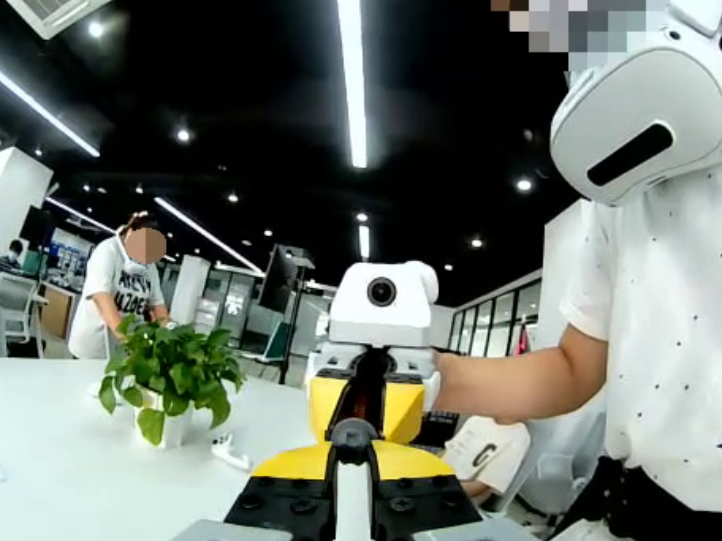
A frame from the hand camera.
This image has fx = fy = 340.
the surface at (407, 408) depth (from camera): 15 centimetres
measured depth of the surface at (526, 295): 408 centimetres
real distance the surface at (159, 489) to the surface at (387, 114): 275 centimetres
